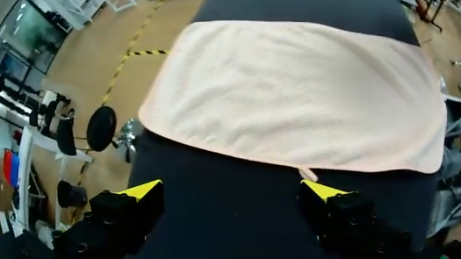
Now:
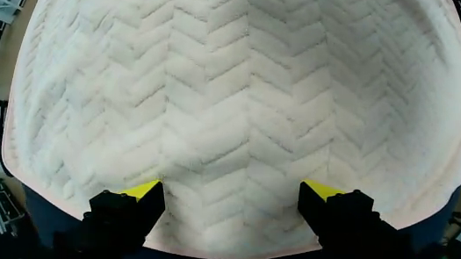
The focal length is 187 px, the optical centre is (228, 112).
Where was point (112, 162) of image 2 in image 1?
[254, 121]
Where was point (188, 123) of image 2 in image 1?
[287, 111]
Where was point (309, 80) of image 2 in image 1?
[326, 102]
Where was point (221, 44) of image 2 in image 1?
[299, 89]
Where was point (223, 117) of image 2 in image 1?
[298, 110]
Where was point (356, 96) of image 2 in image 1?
[342, 109]
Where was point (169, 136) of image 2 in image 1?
[280, 114]
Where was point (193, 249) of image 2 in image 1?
[280, 160]
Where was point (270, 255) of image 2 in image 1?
[311, 167]
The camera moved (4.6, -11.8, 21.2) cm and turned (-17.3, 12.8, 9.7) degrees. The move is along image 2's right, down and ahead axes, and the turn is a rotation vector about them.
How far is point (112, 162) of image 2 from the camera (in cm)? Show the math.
In image 1: (254, 121)
Lens distortion: too large to triangulate
Estimated depth ≈ 10.6 cm
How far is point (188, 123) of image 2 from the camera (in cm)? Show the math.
In image 1: (287, 111)
Lens distortion: small
Corrected for the turn = (287, 111) rotated by (17.3, -12.8, -9.7) degrees = (239, 47)
Shift in y = 47 - 123 = -76 px
Pixels from centre = 47 - 112 = -65 px
Depth = (focal length * move down - pixels from centre * move ahead) / shift = (187 * (-11.8) - (-65) * 21.2) / (-76) = (-2206.6 - (-1378)) / (-76) = -828.6 / (-76) = 10.9 cm
